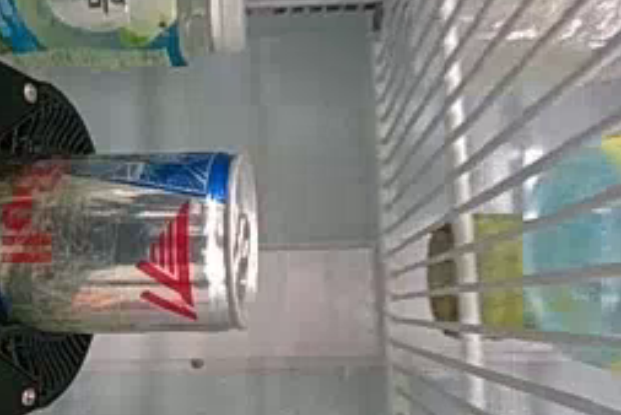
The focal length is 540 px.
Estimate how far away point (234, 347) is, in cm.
41.5
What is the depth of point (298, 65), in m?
0.440
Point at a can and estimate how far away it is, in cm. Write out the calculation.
Position in the image: (99, 244)
Edge pixels: (38, 160), (38, 327)
Size in the image = 327 − 160 = 167 px
True size ≈ 4.5 cm
Distance from the camera = focal length × true size / size in the image = 540 × 4.5 / 167 = 14.6 cm
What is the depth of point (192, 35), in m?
0.291
